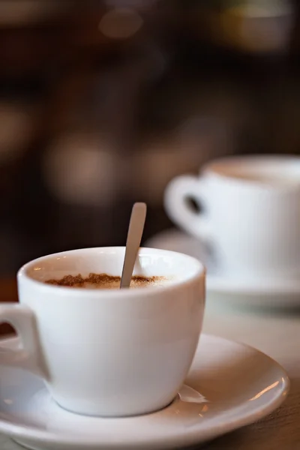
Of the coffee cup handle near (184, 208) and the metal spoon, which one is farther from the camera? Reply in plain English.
In terms of distance to the camera, between the metal spoon and the coffee cup handle near (184, 208) the larger belongs to the coffee cup handle.
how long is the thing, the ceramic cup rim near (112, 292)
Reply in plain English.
End to end, the ceramic cup rim near (112, 292) spans about 8.2 cm.
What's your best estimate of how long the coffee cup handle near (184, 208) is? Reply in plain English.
The object referred to as the coffee cup handle near (184, 208) is roughly 5.0 cm long.
